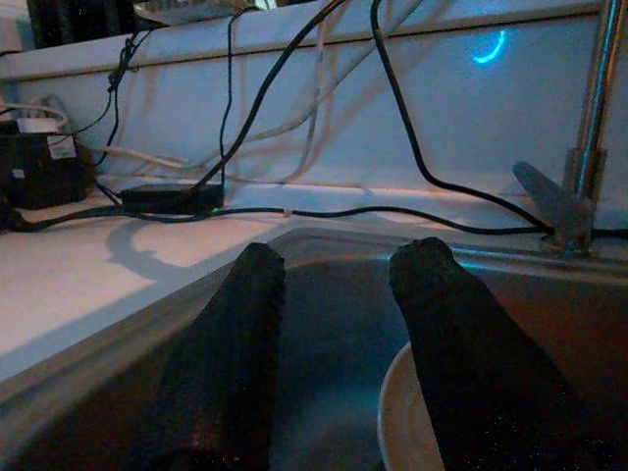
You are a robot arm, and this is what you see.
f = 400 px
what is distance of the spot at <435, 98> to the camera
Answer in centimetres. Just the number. 38.4
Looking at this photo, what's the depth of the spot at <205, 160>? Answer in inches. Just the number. 21.0
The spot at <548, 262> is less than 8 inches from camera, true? No
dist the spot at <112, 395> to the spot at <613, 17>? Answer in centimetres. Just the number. 40.2
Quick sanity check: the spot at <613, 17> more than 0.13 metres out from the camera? Yes
